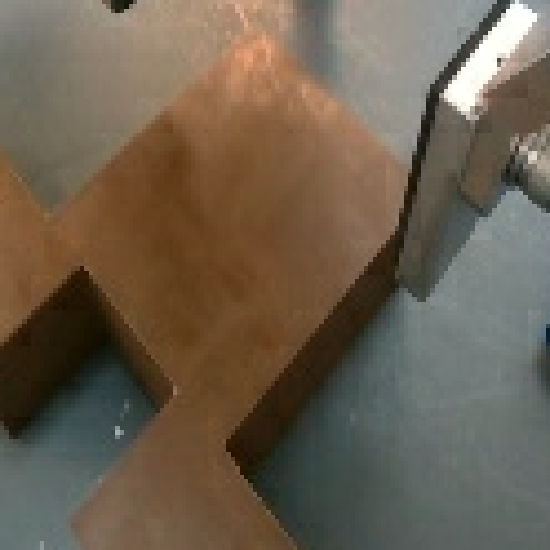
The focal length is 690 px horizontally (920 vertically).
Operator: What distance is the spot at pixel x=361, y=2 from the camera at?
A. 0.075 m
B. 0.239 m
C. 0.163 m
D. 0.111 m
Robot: B. 0.239 m
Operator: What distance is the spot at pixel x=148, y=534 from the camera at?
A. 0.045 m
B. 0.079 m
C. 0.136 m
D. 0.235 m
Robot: C. 0.136 m
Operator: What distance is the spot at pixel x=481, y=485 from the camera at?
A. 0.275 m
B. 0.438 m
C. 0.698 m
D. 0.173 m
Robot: D. 0.173 m
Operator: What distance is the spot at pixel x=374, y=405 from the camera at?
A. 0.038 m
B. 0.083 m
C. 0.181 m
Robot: C. 0.181 m
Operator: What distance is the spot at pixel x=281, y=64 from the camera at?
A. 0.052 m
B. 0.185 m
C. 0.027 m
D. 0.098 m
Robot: B. 0.185 m
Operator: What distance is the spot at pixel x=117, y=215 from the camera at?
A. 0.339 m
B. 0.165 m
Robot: B. 0.165 m
